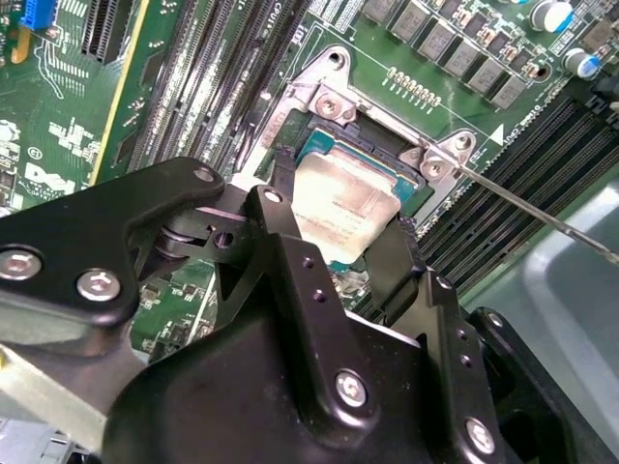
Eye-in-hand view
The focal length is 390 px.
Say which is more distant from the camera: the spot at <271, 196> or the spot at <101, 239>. The spot at <271, 196>
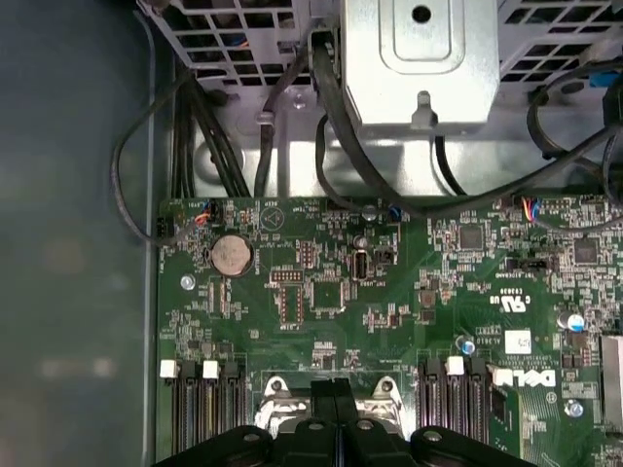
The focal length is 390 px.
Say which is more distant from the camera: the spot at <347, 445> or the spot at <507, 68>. The spot at <507, 68>
